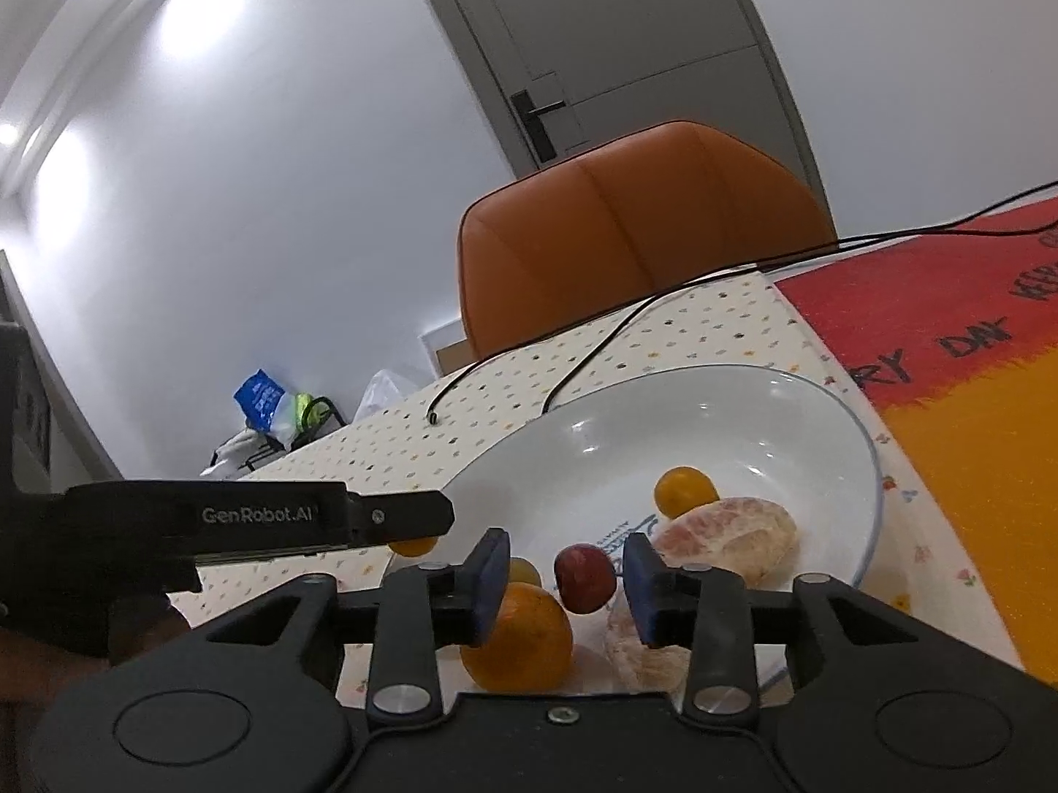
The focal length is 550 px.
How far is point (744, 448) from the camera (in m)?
0.226
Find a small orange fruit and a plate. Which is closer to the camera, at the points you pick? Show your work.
Small orange fruit: pixel (685, 489), depth ≈ 21.1 cm
Plate: pixel (695, 427), depth ≈ 25.0 cm
Comparison: 21.1 < 25.0
Closer to the camera: small orange fruit
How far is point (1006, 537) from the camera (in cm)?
14.1
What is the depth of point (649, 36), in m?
1.266
